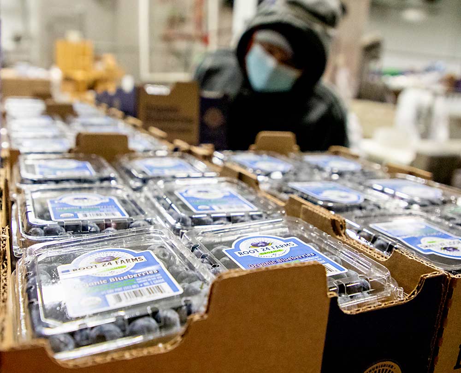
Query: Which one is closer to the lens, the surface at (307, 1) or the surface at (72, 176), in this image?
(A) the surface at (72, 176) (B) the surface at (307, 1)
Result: (A)
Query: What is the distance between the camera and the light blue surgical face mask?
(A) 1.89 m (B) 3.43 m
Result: (A)
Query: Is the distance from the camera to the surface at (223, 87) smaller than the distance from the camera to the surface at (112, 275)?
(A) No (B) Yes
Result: (A)
